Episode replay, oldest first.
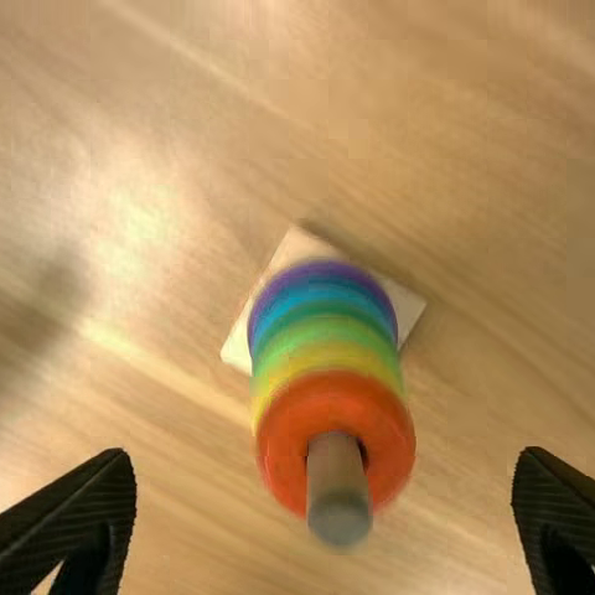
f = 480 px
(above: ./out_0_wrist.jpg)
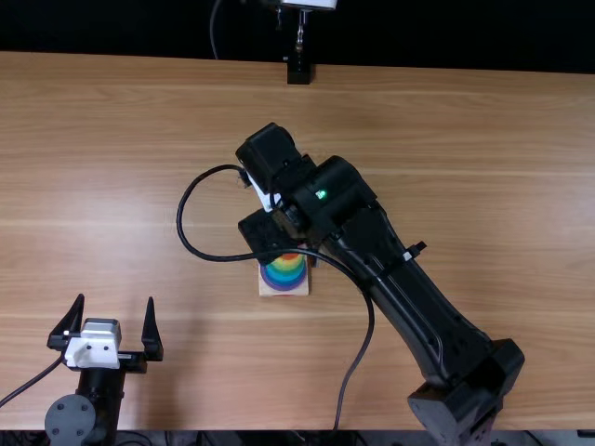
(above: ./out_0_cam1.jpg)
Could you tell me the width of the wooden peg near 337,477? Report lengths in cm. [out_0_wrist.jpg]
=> 1.3 cm
